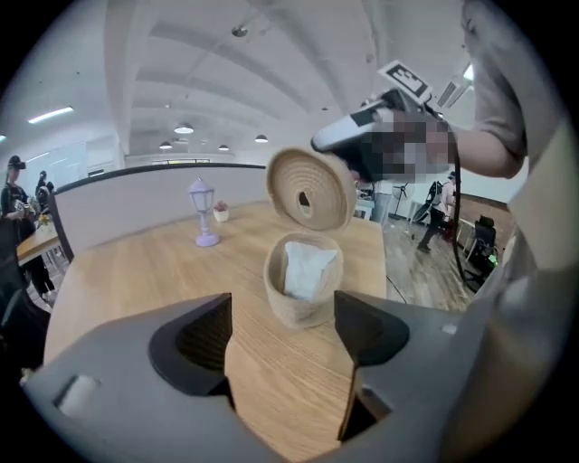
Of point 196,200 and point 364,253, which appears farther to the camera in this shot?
point 364,253

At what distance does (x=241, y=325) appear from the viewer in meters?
0.177

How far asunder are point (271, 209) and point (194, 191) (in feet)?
1.724

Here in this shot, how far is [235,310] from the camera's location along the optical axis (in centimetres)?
20.1

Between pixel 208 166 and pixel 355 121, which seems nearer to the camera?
pixel 355 121

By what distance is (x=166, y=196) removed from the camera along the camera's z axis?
0.485 m

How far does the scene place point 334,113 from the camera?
4.245 meters

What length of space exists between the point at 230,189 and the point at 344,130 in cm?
77.2

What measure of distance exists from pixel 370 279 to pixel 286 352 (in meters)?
0.250

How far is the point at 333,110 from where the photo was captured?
420.4cm

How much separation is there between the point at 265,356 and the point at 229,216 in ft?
1.992

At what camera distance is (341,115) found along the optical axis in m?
4.177

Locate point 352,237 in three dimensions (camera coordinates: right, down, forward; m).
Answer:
(0.256, 0.029, 0.510)

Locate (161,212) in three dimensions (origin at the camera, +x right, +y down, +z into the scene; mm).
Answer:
(-566, -77, 485)

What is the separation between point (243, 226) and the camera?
21.19 inches

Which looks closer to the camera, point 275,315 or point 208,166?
point 275,315

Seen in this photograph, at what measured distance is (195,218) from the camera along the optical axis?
589 mm
